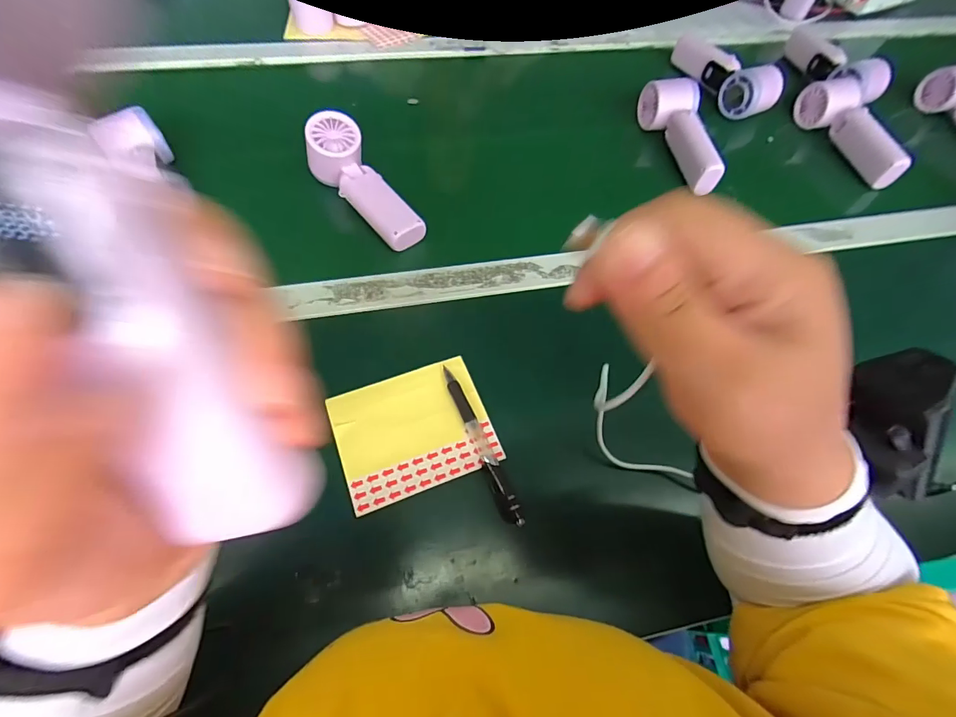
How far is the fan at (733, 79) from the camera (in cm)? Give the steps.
Edges: (670, 59), (780, 97)
Physical size parallel to the image plane: about 16.6 cm
Size in the image = sqrt((780 - 670)^2 + (97 - 59)^2) = 116 px
Focal length: about 440 px
Distance = focal length * physical size / size in the image = 440 * 16.6 / 116 = 63.0 cm
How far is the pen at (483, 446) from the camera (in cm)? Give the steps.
Edges: (450, 371), (516, 526)
Physical size parallel to the image plane: about 13.5 cm
Size in the image = sqrt((516 - 450)^2 + (526 - 371)^2) = 168 px
Distance = focal length * physical size / size in the image = 440 * 13.5 / 168 = 35.4 cm
